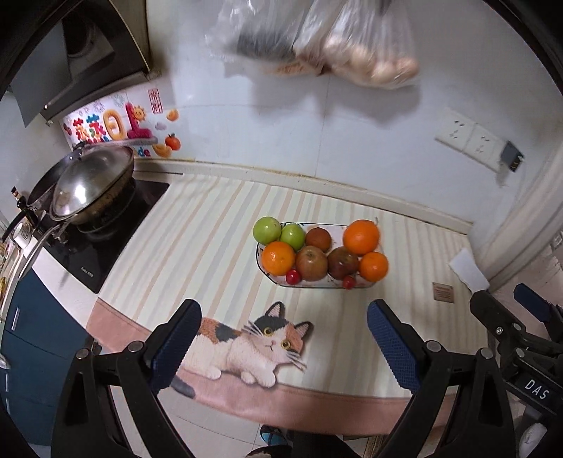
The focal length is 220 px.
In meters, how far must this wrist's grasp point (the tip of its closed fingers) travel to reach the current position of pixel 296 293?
0.295

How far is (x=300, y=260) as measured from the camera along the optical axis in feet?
1.293

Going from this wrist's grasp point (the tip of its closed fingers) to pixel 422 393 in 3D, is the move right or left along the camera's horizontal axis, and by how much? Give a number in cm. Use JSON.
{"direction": "right", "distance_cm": 4.5}

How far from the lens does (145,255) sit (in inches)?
17.67

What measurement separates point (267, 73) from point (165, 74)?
295 millimetres

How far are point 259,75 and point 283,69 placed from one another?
81mm

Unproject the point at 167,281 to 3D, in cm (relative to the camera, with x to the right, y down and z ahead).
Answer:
(-24.9, 9.2, 41.4)

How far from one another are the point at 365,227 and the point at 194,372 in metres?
0.429

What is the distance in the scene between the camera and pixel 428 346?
0.066 m

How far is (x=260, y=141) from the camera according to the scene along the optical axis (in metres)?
0.512

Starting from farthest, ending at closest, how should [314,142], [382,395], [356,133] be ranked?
[314,142] > [356,133] > [382,395]

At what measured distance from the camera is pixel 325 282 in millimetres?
417

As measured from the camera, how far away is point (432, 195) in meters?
0.488

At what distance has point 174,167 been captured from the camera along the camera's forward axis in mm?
626

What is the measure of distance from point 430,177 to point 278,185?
42.3 centimetres

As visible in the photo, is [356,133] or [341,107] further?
[356,133]

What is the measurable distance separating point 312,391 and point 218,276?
29.0 cm

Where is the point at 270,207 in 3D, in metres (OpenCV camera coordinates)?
(-0.030, -0.081, 0.553)

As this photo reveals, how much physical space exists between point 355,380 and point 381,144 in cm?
49.8

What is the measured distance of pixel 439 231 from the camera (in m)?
0.529

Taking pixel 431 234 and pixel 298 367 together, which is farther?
pixel 431 234

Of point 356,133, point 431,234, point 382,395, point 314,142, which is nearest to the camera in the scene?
point 382,395

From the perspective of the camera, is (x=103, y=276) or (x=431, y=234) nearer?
(x=103, y=276)

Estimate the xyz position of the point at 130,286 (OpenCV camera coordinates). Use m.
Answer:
(-0.349, 0.109, 0.397)

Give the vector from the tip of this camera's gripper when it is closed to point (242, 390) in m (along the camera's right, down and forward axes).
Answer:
(-0.068, 0.222, 0.167)

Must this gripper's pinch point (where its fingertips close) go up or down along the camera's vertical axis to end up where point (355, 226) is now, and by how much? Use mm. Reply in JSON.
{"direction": "up", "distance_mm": 60}

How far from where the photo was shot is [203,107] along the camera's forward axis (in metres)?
0.454
